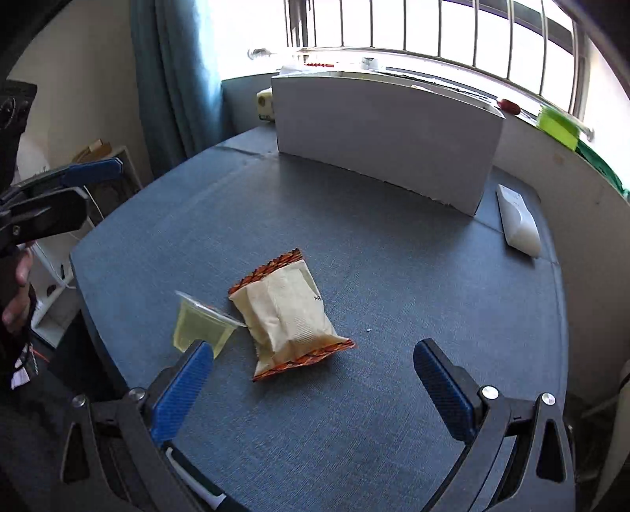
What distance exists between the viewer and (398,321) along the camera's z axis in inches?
5.91

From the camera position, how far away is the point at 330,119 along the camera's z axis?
0.811ft

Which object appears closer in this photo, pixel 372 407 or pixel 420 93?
pixel 372 407

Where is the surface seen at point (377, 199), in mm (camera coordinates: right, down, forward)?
(70, -77, 239)

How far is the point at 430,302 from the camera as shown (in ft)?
0.518

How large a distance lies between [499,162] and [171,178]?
587 millimetres

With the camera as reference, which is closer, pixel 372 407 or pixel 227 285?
pixel 372 407

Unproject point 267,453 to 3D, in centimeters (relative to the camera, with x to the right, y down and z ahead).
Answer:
(-2.3, 9.7, 10.1)

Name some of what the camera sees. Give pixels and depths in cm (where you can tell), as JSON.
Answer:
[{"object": "white remote", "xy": [518, 227]}, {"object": "cup", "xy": [201, 325], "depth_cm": 12.7}, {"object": "packet", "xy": [288, 315], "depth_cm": 13.5}]

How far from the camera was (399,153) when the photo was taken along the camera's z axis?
0.750ft

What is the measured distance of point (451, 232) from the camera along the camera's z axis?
0.671ft

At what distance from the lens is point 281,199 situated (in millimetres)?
245

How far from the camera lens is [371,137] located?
9.24 inches

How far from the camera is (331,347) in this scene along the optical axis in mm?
130

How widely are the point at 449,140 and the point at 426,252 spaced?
0.115 metres

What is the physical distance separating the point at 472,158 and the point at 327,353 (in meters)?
0.218

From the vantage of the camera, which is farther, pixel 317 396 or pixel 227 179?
pixel 227 179

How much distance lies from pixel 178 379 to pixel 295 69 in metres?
0.597
